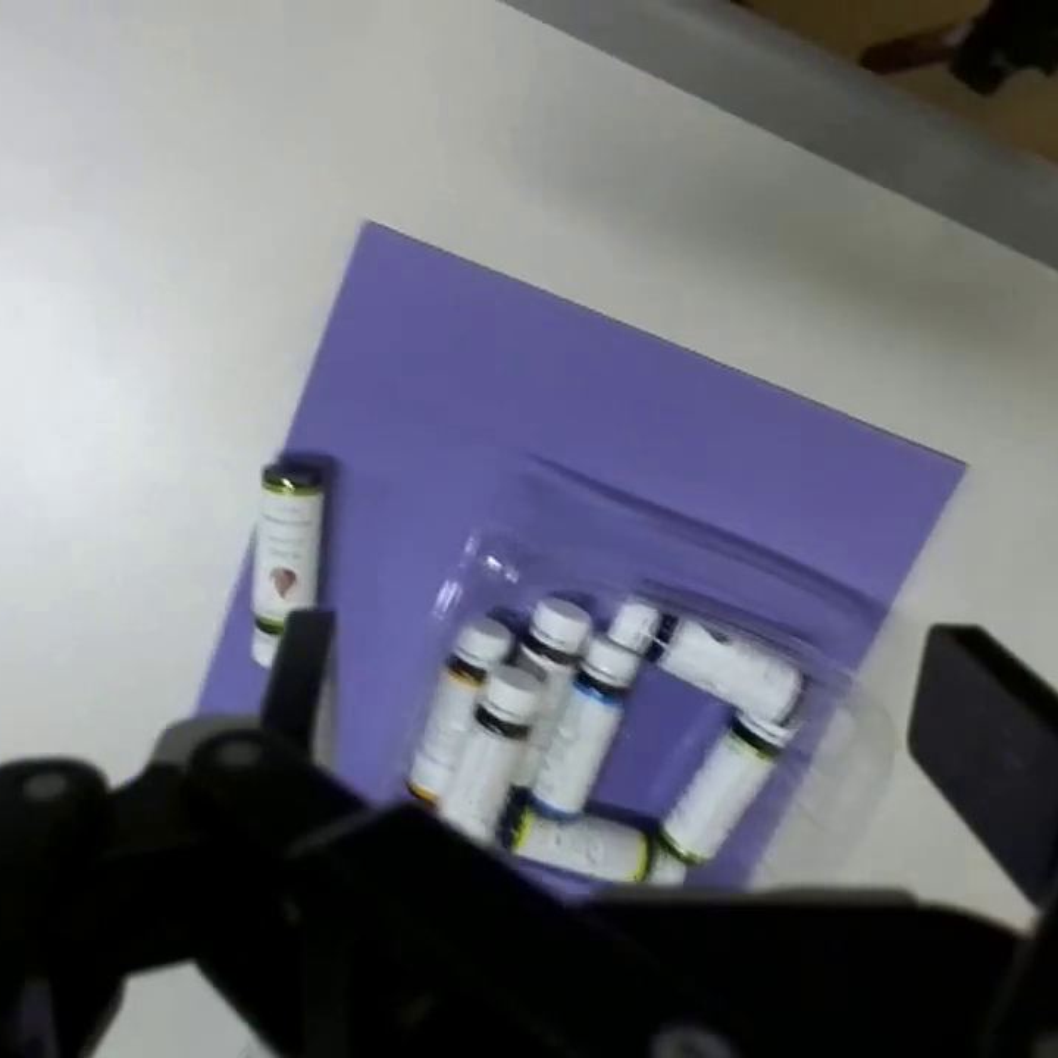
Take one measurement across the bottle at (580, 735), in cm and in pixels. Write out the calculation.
Physical size: about 7.9 cm
Edges: (546, 814), (620, 646)
Size in the image = sqrt((620 - 546)^2 + (814 - 646)^2) = 184 px
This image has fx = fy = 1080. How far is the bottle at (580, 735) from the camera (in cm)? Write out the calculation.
Distance = focal length * physical size / size in the image = 1080 * 7.9 / 184 = 46.4 cm
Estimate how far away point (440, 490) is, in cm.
43.0
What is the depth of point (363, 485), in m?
0.428
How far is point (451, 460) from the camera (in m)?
0.427
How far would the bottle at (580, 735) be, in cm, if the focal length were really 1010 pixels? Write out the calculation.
Distance = focal length * physical size / size in the image = 1010 * 7.9 / 184 = 43.4 cm
